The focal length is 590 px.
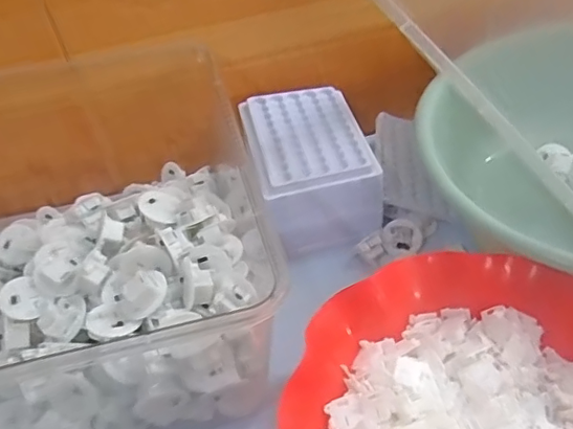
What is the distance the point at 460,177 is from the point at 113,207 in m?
0.29

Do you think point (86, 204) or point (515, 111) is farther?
point (515, 111)

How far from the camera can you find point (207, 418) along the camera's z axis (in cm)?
38.7

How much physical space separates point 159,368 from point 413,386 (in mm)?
155

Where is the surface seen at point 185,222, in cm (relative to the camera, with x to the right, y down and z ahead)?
(-6.9, 0.5, 41.0)

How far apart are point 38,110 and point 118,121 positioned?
0.07 metres

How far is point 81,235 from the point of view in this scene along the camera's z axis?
435 mm

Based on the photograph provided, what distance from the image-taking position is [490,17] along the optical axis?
579 mm

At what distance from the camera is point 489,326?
1.286 ft

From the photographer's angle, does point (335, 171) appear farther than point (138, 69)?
No

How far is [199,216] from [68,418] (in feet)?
0.49

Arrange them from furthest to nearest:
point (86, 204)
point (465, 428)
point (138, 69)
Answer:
point (138, 69)
point (86, 204)
point (465, 428)

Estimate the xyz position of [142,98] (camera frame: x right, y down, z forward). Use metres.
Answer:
(-0.131, -0.106, 0.545)

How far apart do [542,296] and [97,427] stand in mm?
301

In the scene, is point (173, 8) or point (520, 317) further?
point (173, 8)

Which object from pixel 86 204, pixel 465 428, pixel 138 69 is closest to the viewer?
pixel 465 428

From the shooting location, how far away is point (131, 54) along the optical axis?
0.51 m

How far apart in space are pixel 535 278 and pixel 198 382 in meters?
0.23

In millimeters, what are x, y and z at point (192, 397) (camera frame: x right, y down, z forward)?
(-57, 111, 359)

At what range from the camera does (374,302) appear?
40.0 centimetres

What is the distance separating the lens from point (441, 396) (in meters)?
0.36

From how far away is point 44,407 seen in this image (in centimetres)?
37.0

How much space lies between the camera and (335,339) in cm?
38.1
